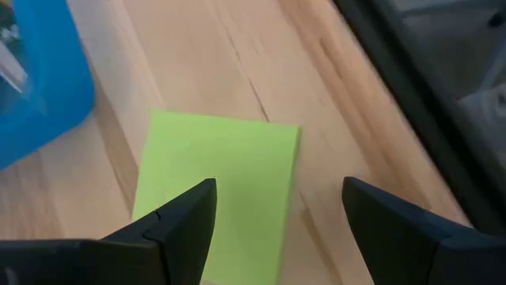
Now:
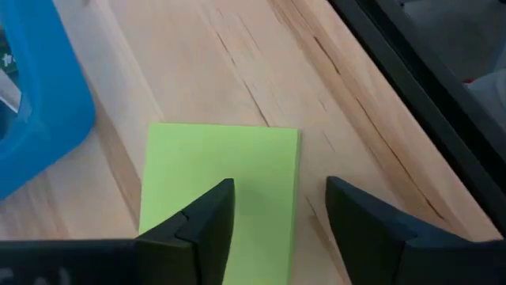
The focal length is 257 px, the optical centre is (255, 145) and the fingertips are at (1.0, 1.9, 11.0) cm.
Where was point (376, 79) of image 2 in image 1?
[374, 86]
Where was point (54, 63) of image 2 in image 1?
[59, 44]
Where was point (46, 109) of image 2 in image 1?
[48, 88]
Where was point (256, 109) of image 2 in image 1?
[258, 104]
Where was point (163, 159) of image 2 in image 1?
[161, 148]
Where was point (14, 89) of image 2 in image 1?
[16, 67]
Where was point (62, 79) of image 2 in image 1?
[65, 60]
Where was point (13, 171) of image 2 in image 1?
[9, 147]
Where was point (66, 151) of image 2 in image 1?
[62, 131]
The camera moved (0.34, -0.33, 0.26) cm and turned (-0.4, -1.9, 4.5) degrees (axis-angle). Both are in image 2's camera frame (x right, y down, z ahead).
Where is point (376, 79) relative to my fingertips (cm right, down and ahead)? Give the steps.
Match in image 1: (374, 86)
Lens distortion: small
Without the rotation = (374, 86) rotated by (0.4, 1.9, -4.5) degrees = (380, 73)
Parallax in y = 73 − 79 = -6 px, too small to triangulate
Estimated depth ≈ 10.2 cm
Right of the camera = (x − centre x) × depth ÷ focal length = (376 − 255) × 10.2 ÷ 257 = 4.8 cm
Down from the camera = (y − centre y) × depth ÷ focal length = (79 − 145) × 10.2 ÷ 257 = -2.6 cm
From the fingertips = (right, down, depth) − fingertips = (4.8, -2.6, 10.2) − (1.0, 1.9, 11.0) = (3.8, -4.5, -0.8) cm
Would the fingertips close on that exact spot? no
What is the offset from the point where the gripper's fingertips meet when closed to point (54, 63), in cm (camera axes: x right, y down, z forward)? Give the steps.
Match in image 1: (59, 44)
Lens distortion: small, but there's too little parallax to triangulate reliably
Estimated depth ≈ 11.9 cm
Right of the camera ≈ -9.5 cm
Down from the camera ≈ -3.8 cm
From the fingertips = (right, down, depth) − fingertips = (-9.5, -3.8, 11.9) − (1.0, 1.9, 11.0) = (-10.5, -5.7, 0.9) cm
Would the fingertips close on that exact spot? no
